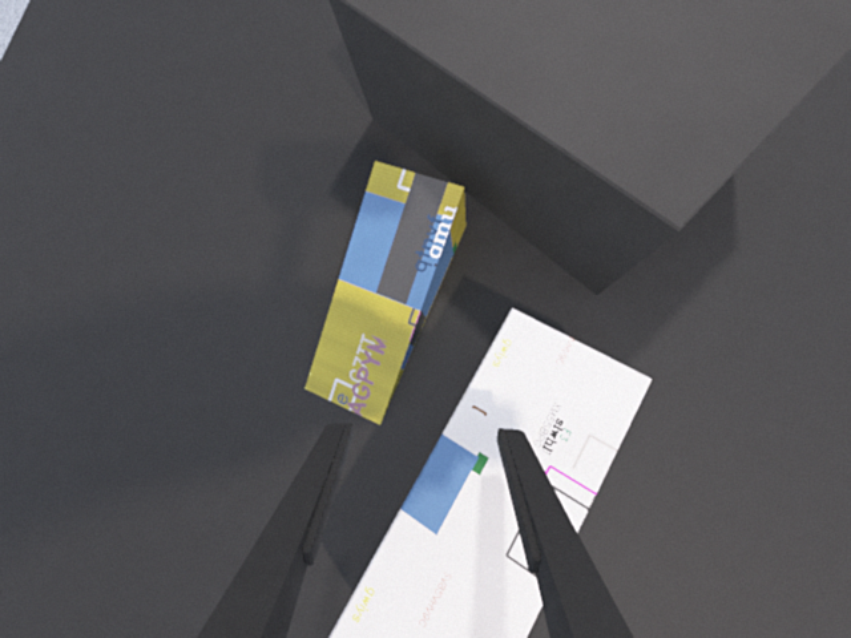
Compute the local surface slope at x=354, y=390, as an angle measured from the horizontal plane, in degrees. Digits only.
17

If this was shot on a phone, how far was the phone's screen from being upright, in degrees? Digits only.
75

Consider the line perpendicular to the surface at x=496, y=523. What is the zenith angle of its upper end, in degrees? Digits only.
0

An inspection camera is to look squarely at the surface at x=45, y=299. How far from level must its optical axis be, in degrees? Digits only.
90

